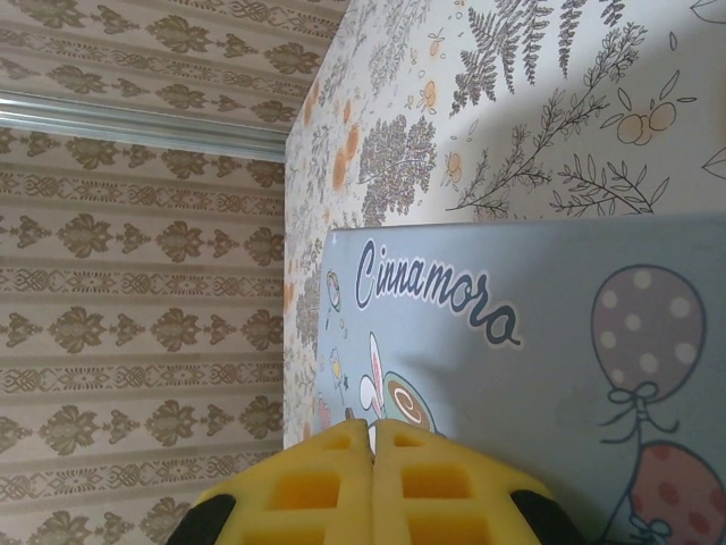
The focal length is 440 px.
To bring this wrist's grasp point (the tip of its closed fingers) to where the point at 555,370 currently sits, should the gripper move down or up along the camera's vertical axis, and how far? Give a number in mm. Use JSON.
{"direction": "up", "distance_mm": 18}

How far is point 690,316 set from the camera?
0.059 metres

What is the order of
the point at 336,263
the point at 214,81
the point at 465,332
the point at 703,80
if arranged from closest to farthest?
the point at 465,332, the point at 703,80, the point at 336,263, the point at 214,81

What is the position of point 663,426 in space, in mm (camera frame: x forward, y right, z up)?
(61, 41, -21)

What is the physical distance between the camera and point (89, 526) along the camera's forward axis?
61.7cm

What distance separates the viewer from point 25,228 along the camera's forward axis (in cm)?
64.2

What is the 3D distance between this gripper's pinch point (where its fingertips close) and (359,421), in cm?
0.9

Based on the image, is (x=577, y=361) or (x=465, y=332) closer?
(x=577, y=361)

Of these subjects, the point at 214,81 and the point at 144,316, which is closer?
the point at 214,81

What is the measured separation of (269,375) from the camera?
0.735 m

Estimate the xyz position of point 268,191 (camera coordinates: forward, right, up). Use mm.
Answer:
(780, -173, 142)

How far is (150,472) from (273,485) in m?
0.713

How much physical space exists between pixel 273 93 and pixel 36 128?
36.4 cm

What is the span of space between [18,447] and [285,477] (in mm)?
737

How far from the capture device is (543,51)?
0.178 m

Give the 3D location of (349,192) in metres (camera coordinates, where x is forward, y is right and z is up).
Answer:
(0.401, -0.015, 0.072)

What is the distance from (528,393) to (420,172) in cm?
21.2

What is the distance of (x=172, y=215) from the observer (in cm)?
71.9

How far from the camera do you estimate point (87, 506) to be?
0.621 metres

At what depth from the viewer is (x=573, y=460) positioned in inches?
2.83

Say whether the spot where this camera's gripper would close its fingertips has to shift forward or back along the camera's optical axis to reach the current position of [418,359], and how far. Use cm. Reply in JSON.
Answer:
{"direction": "forward", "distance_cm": 2.3}

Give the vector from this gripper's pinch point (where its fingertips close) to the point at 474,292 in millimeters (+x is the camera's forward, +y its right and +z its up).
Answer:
(4, 23, 31)

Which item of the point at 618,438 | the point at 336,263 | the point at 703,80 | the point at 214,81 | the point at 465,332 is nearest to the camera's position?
the point at 618,438

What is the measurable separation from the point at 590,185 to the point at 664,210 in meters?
0.029

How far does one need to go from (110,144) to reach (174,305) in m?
0.276

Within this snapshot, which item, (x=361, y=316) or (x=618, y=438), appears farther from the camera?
(x=361, y=316)

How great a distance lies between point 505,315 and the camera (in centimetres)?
8.8
